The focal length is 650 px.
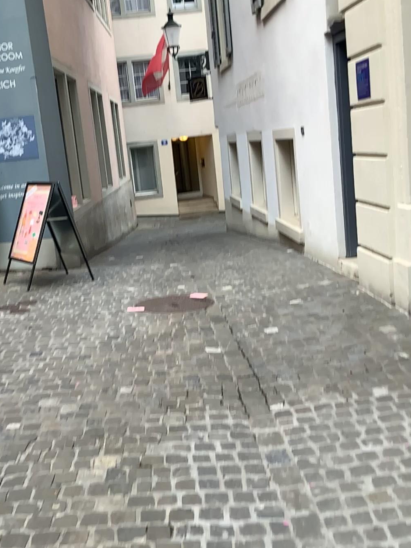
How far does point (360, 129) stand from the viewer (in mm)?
4987

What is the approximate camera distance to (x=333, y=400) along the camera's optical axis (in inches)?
139

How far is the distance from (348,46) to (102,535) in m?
3.88

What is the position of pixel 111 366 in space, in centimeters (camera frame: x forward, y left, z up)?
(424, 61, -60)

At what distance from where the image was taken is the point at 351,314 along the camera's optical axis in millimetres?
4890

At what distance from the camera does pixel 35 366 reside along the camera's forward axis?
14.0 ft

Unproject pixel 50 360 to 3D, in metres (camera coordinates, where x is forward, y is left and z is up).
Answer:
(4.40, 1.04, -0.58)

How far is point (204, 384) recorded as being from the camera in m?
3.88

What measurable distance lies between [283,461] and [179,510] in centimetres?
58

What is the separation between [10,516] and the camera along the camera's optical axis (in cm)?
262

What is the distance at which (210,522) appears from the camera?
2.56m

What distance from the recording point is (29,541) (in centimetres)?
246

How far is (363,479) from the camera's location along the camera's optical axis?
2779mm

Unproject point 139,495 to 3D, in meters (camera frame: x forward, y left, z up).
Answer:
(2.75, 0.27, -0.91)
